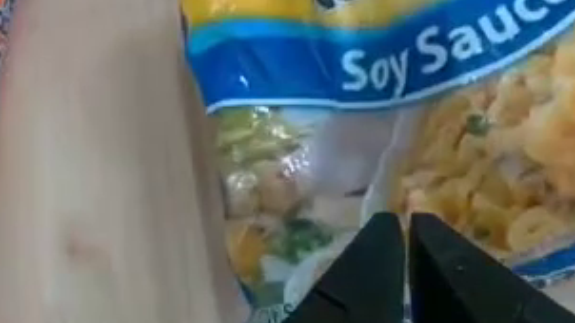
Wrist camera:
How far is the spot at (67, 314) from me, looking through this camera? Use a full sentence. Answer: The range from the camera to the spot at (67, 314) is 16.2 centimetres.
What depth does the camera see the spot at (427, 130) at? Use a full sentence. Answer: By my estimate, the spot at (427, 130) is 12.3 centimetres from the camera.
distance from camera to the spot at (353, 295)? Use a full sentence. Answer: In camera coordinates, the spot at (353, 295) has a depth of 7.4 centimetres.
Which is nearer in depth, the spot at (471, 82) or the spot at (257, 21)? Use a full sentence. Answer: When the spot at (471, 82) and the spot at (257, 21) are compared by distance to the camera, the closer is the spot at (471, 82).
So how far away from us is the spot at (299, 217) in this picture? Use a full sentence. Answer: The spot at (299, 217) is at a depth of 13.3 centimetres.
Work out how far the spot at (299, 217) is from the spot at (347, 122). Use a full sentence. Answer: The distance of the spot at (299, 217) from the spot at (347, 122) is about 2.3 centimetres.
